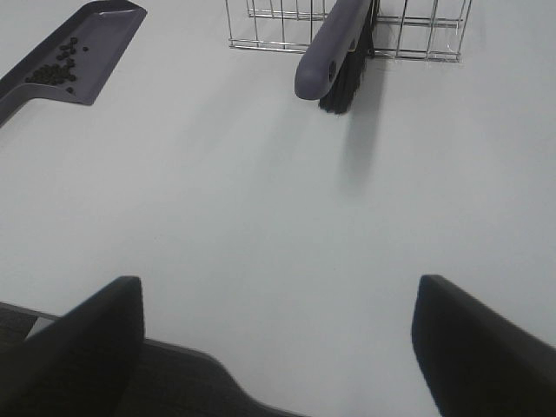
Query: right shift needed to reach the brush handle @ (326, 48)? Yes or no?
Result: yes
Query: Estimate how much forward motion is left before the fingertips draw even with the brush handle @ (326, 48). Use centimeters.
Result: about 25.4 cm
